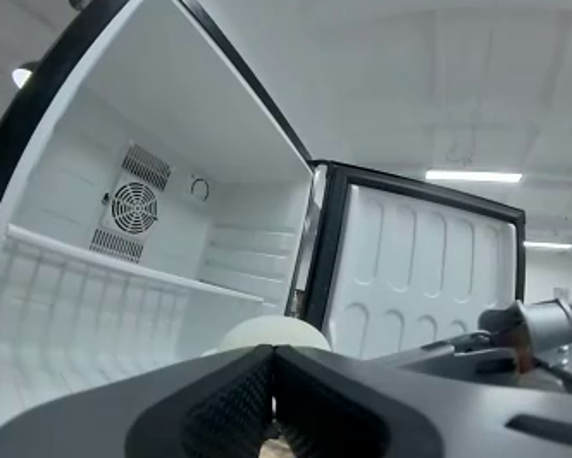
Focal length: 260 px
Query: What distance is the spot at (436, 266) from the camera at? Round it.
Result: 41 centimeters
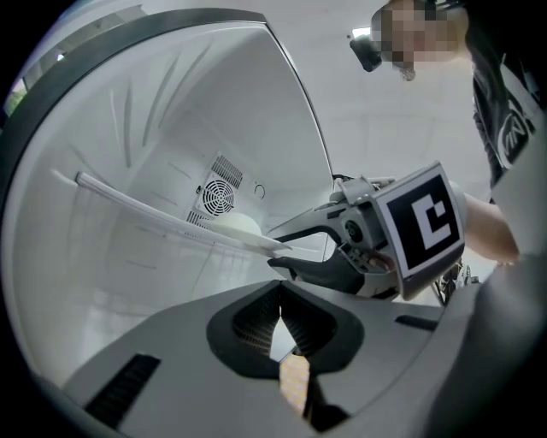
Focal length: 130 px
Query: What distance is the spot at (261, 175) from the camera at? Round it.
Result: 38 centimeters
